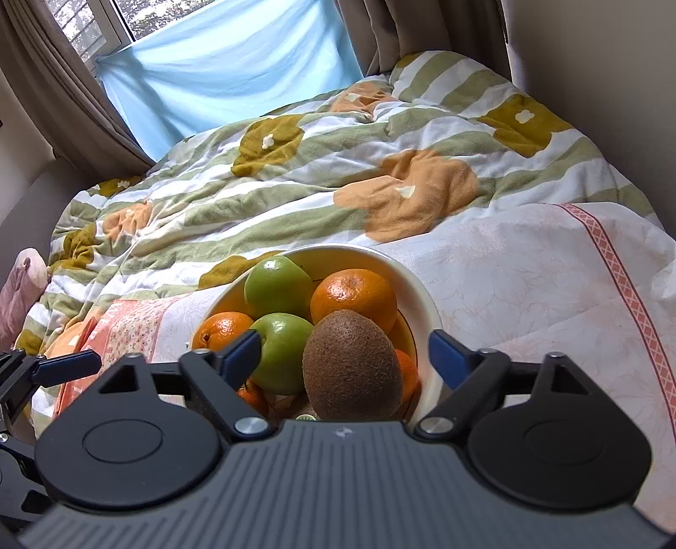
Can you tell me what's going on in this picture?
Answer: A gripper with dark pads is in front of a bowl of fruit resting on a bed with a flowery, striped cover, near a window partly covered by a light blue cloth.
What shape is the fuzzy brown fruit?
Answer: It is oval, like an egg.
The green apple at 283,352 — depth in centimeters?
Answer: About 17.2 centimetres
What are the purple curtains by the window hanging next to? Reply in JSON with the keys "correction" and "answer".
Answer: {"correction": "The curtains are brownish-grey, not purple.", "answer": "They hang beside a light blue cloth covering part of the window."}
